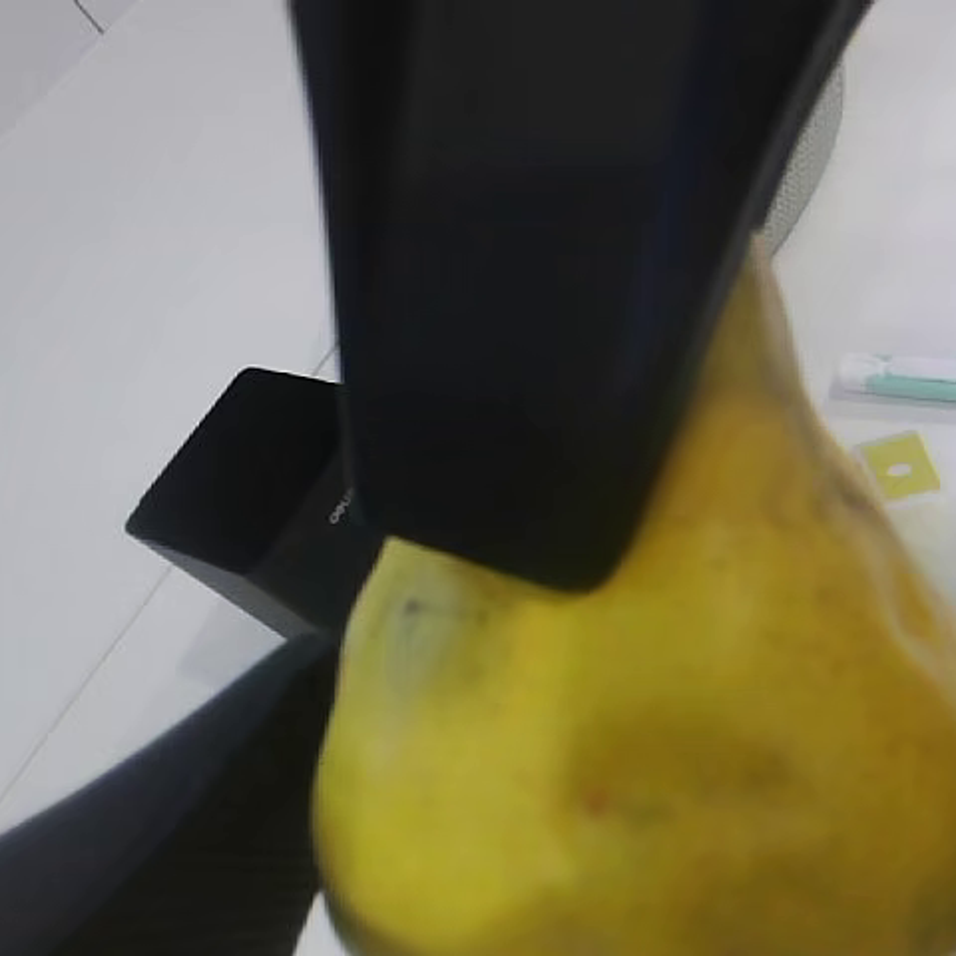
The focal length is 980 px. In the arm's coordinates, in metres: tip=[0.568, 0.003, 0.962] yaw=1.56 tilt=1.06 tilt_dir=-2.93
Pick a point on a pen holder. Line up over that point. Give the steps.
Pen holder: at (253, 500)
Where the gripper would land: (640, 704)
Error right in the picture ≈ -0.176 m
Error up in the picture ≈ 0.135 m
Picture right, in the arm's axes = (cos(yaw), sin(yaw)) = (cos(1.56), sin(1.56)) = (0.011, 1.000)
Picture up, in the arm's axes = (-sin(yaw), cos(yaw)) = (-1.000, 0.011)
Move = error right × picture right + error up × picture up = -0.176 × (0.011, 1.000) + 0.135 × (-1.000, 0.011) = (-0.137, -0.175) m
New position = tip + move = (0.568, 0.003) + (-0.137, -0.175) = (0.431, -0.172) m
Distance to move = √((-0.137)² + (-0.175)²) = 0.222 m
Already lined up (within 0.02 m)? 0.222 ≥ 0.02, so no
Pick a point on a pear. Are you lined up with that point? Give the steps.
Pear: at (662, 757)
Where the gripper would land: (640, 704)
Error right in the picture ≈ 0.016 m
Error up in the picture ≈ -0.022 m
Picture right, in the arm's axes = (cos(yaw), sin(yaw)) = (cos(1.56), sin(1.56)) = (0.011, 1.000)
Picture up, in the arm's axes = (-sin(yaw), cos(yaw)) = (-1.000, 0.011)
Move = error right × picture right + error up × picture up = 0.016 × (0.011, 1.000) + (-0.022) × (-1.000, 0.011) = (0.022, 0.016) m
New position = tip + move = (0.568, 0.003) + (0.022, 0.016) = (0.590, 0.019) m
Distance to move = √(0.022² + 0.016²) = 0.027 m
Lined up (within 0.02 m)? 0.027 ≥ 0.02, so no
